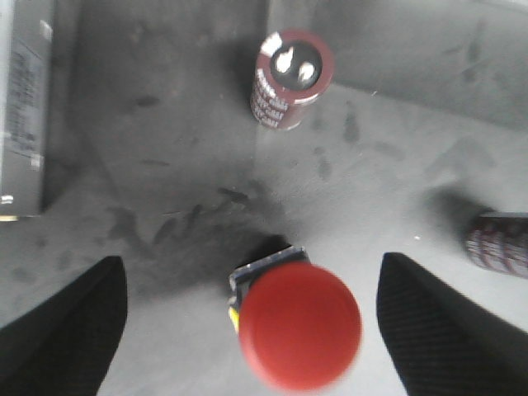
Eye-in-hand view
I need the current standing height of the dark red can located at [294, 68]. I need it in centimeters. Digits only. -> 5.1
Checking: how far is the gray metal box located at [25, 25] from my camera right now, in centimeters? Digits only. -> 18.8
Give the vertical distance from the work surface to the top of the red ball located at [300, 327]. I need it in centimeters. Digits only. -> 7.9
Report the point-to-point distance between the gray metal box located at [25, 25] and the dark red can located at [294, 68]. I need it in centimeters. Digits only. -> 12.6
